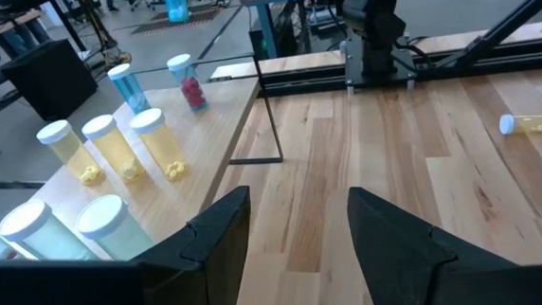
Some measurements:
- What's the depth to the spot at pixel (172,191)? Answer in millimeters.
- 264 millimeters
- Can you tell how far the spot at pixel (246,296) is from the camera? Answer in millimeters.
- 330 millimeters
- depth from camera for the spot at pixel (144,35)
Answer in millimeters.
- 4238 millimeters
- Need depth of the spot at pixel (300,249) from the camera. Answer in millimeters.
- 356 millimeters
- how far away is the spot at pixel (275,217) from the camera in this shot
Answer in millimeters.
- 402 millimeters
